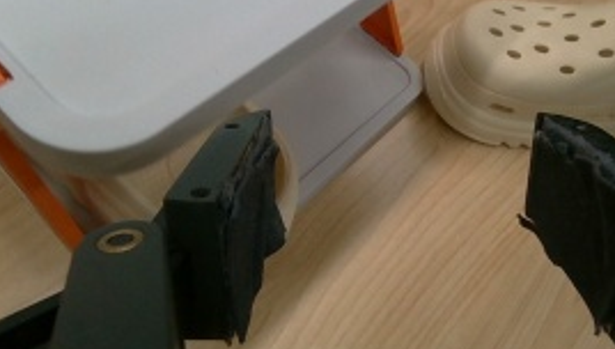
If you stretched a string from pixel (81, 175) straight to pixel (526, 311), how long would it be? ~26cm
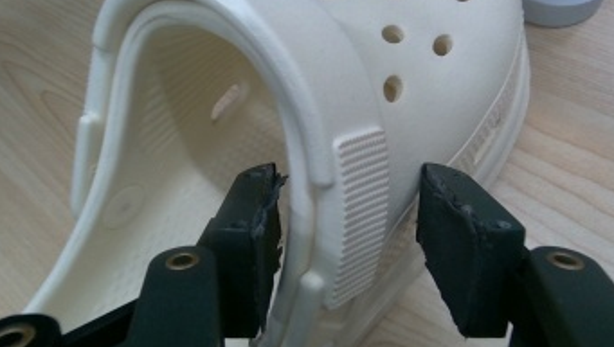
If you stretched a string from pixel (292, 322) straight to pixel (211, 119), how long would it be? ~10cm
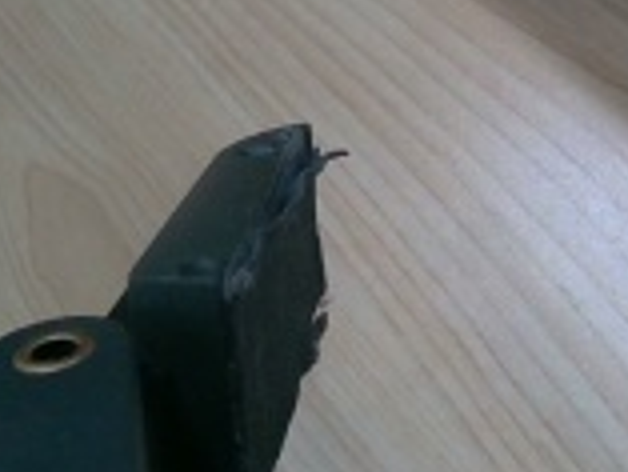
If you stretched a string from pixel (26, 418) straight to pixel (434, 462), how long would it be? ~13cm
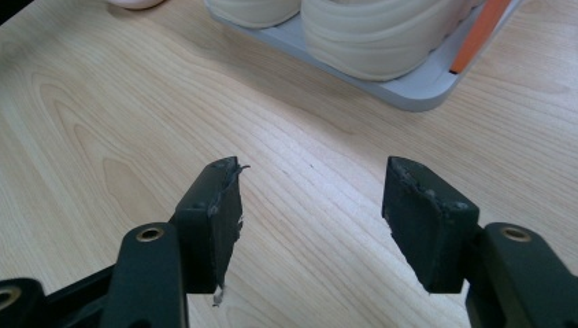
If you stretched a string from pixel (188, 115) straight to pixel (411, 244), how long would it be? ~20cm
